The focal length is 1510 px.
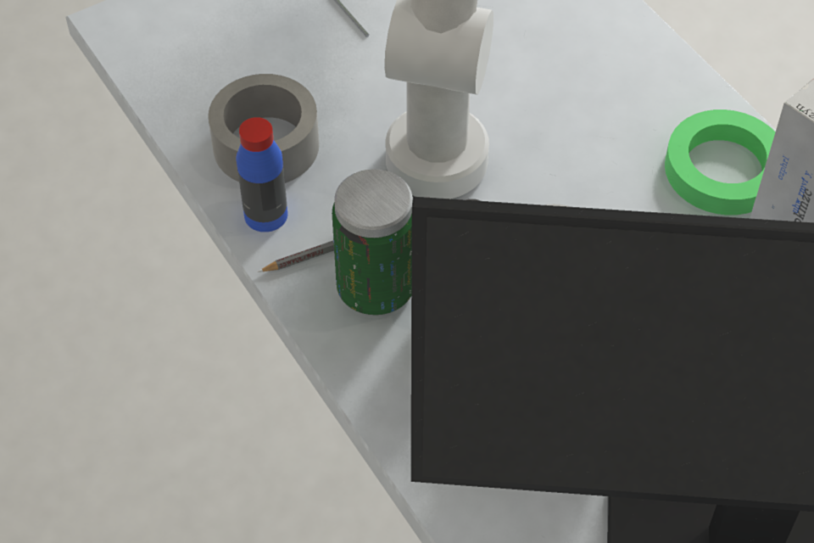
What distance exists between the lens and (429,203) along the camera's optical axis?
883 millimetres

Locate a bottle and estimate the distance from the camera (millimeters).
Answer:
[261,176], 1373 millimeters

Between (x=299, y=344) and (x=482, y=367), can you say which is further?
(x=299, y=344)

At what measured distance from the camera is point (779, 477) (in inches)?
43.26

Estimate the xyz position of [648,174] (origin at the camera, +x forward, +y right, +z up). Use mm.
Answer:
(1482, 237, 95)

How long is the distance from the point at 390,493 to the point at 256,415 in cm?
113.7

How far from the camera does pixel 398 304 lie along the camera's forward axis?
1.373 meters

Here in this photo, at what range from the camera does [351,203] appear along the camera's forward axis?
129.2 centimetres

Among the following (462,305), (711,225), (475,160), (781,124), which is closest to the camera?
(711,225)

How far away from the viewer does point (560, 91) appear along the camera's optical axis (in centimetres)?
154.8

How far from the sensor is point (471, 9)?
1321 mm

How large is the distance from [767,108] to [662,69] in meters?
1.304

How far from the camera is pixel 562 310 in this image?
0.953 m

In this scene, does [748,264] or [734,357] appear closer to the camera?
[748,264]

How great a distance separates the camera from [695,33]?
2.917m

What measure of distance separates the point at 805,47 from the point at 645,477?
1963 millimetres

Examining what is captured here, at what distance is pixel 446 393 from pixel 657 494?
0.667ft

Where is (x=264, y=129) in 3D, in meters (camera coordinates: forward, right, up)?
(1.353, -0.128, 0.127)
